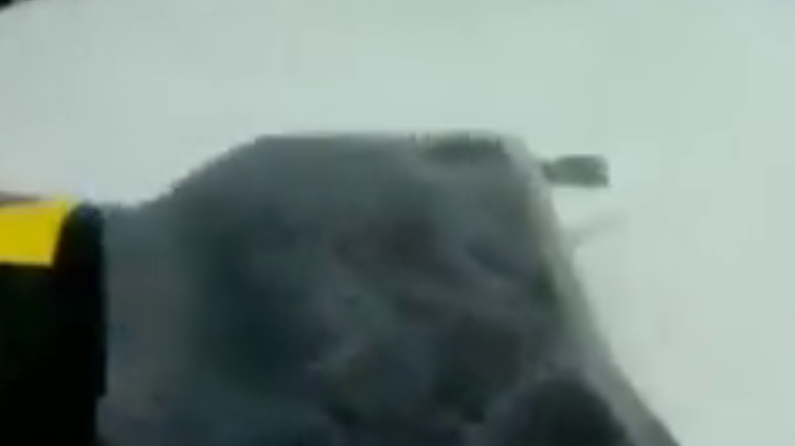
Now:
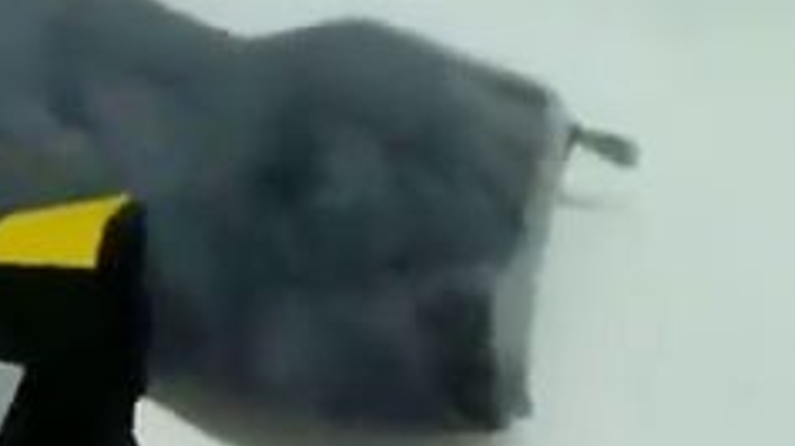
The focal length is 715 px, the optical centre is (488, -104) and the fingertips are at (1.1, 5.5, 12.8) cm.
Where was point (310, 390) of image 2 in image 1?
out of view
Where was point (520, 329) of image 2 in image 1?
[632, 398]
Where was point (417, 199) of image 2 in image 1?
[429, 312]
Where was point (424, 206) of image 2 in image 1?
[442, 315]
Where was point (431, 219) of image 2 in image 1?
[462, 326]
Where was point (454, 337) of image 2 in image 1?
[570, 444]
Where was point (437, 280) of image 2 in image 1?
[513, 393]
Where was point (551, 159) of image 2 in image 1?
[540, 205]
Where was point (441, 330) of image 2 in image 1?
[549, 445]
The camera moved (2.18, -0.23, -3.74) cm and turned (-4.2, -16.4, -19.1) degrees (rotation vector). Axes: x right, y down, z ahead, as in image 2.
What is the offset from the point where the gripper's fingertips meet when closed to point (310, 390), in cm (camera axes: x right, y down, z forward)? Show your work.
Match in image 1: out of view, so can't triangulate
Depth by eye ≈ 14.1 cm
Right of the camera ≈ -4.4 cm
Down from the camera ≈ 12.2 cm
From the fingertips = (right, down, depth) - fingertips = (-4.4, 12.2, 14.1) - (1.1, 5.5, 12.8) = (-5.5, 6.7, 1.3) cm
Would closing now pinch that exact spot? no
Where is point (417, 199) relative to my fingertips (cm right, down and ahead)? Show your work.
Match in image 1: (429, 312)
Lens distortion: too large to triangulate
Depth by eye ≈ 20.3 cm
Right of the camera ≈ -2.2 cm
Down from the camera ≈ 9.2 cm
From the fingertips = (right, down, depth) - fingertips = (-2.2, 9.2, 20.3) - (1.1, 5.5, 12.8) = (-3.3, 3.7, 7.5) cm
Would closing now pinch that exact spot? no
